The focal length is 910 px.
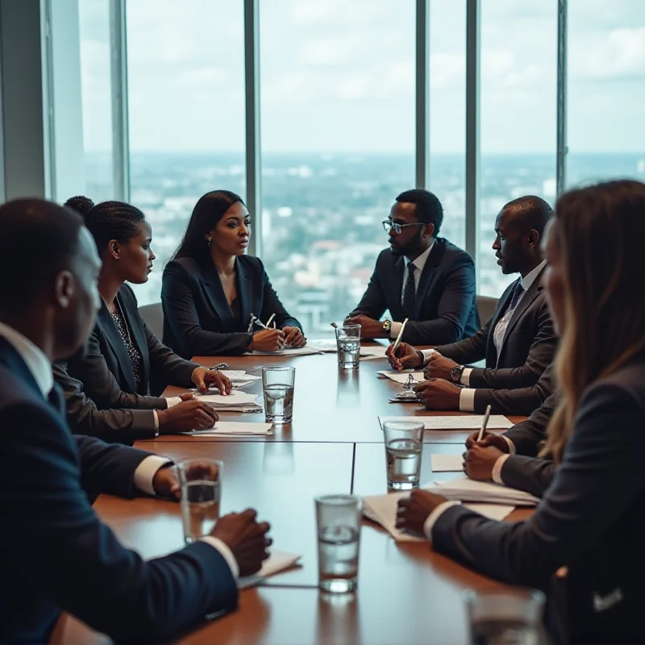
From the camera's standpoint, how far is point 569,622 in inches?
53.6

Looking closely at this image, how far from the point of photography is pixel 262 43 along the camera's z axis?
6.45 m

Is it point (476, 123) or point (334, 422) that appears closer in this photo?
point (334, 422)

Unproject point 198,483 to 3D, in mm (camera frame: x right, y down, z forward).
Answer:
(-226, 293, 1662)

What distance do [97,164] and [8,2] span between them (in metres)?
1.23

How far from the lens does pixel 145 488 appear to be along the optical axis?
2002 mm

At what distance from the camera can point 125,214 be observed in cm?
343

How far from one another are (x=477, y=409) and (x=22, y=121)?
151 inches

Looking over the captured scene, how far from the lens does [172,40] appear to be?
21.6 feet

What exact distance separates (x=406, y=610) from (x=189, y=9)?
5.86 meters

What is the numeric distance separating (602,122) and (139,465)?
4699 mm

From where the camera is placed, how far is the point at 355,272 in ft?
22.0

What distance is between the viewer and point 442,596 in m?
1.47

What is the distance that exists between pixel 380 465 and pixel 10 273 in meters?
1.16

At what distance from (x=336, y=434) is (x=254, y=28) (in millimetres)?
4417

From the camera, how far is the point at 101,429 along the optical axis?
2.64 m

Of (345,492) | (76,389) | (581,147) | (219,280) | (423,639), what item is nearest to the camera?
(423,639)

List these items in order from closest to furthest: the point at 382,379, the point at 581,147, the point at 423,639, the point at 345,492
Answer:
1. the point at 423,639
2. the point at 345,492
3. the point at 382,379
4. the point at 581,147

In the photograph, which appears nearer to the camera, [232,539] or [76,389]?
[232,539]

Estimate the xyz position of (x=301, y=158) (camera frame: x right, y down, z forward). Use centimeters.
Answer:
(-15, -119, 663)

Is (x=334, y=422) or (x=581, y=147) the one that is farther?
(x=581, y=147)

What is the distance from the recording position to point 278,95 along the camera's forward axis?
6.50 metres

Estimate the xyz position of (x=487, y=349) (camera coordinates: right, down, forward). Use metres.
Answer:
(0.70, 0.11, 3.85)
